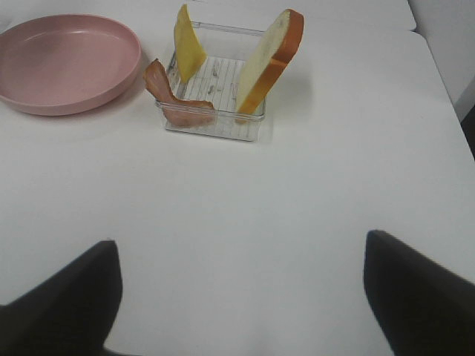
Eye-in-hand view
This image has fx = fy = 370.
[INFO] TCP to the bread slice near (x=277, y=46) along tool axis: 0.335 m.
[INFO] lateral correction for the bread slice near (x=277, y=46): Right.
